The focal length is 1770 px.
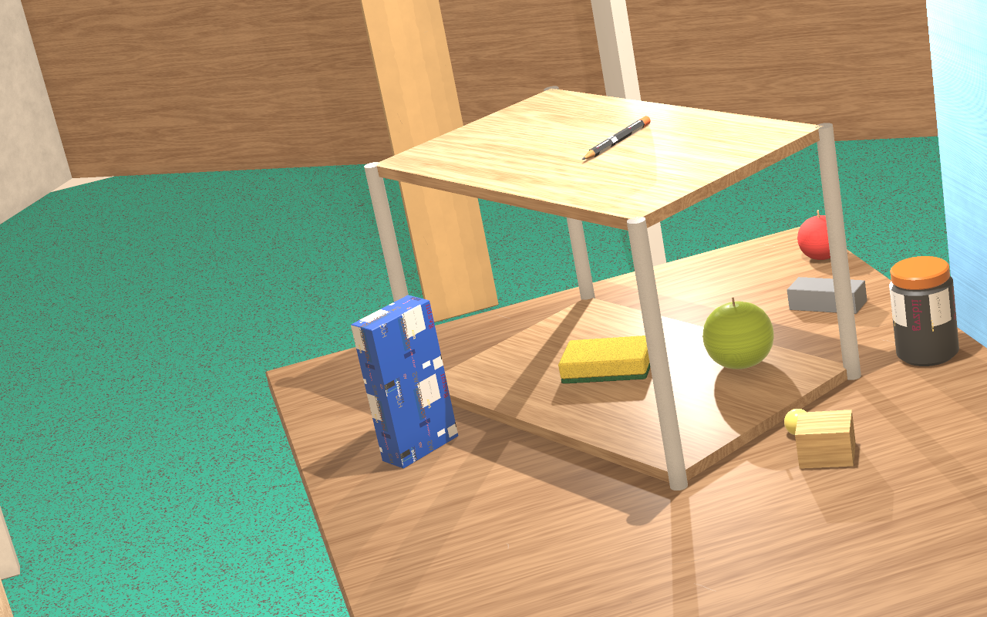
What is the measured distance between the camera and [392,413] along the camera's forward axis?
199.4 cm

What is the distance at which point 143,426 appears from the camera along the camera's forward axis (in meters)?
4.370

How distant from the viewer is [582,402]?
2.061 m

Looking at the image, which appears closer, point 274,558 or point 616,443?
point 616,443

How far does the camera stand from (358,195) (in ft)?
18.808

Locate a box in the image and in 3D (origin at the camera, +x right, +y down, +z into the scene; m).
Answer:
(405, 380), at (-0.099, 0.081, 1.999)

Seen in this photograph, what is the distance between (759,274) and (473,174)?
53.4 cm

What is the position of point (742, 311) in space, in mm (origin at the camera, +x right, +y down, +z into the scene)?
(285, 3, 2036)

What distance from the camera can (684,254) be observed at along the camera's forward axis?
4.757 m

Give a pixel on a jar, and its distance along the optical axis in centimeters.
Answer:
[924,311], 198.3 centimeters

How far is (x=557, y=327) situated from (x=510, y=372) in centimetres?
12.9

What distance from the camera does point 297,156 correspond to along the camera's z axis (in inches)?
241.06

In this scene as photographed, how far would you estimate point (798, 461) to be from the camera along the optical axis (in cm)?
185.3

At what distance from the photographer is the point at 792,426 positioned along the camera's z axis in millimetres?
1908

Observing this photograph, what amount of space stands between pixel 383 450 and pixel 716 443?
1.271ft

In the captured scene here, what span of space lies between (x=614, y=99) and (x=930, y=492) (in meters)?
0.647

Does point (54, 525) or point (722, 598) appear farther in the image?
point (54, 525)

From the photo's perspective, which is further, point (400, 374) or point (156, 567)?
point (156, 567)

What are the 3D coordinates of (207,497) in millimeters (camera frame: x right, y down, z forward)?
(-638, 422, 3954)
